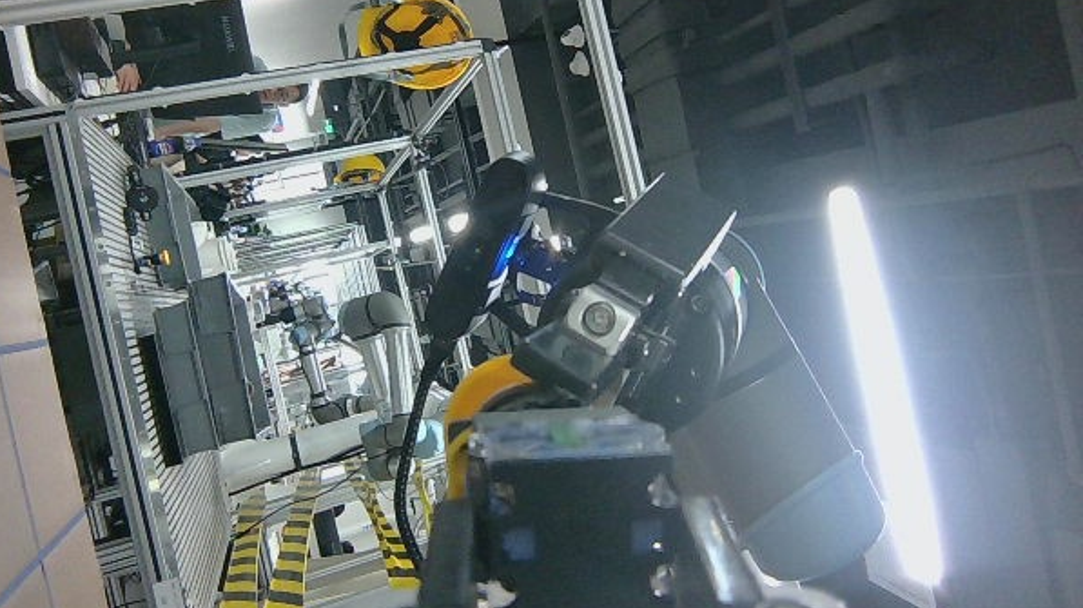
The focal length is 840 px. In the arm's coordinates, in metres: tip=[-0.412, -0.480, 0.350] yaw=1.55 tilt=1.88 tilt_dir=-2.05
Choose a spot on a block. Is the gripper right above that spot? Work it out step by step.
Block: pixel (566, 505)
Going straight down, the gripper lands: left of the picture
Offset right in the picture ≈ 0.009 m
Offset up in the picture ≈ -0.023 m
Picture right, in the arm's axes = (cos(yaw), sin(yaw)) = (cos(1.55), sin(1.55)) = (0.021, 1.000)
Picture up, in the arm's axes = (-sin(yaw), cos(yaw)) = (-1.000, 0.021)
Move = offset right × picture right + offset up × picture up = 0.009 × (0.021, 1.000) + (-0.023) × (-1.000, 0.021) = (0.023, 0.009) m
Target = tip + move = (-0.412, -0.480) + (0.023, 0.009) = (-0.389, -0.471) m
Distance to move = √(0.023² + 0.009²) = 0.025 m
Lined up (within 0.02 m)? 0.025 ≥ 0.02, so no
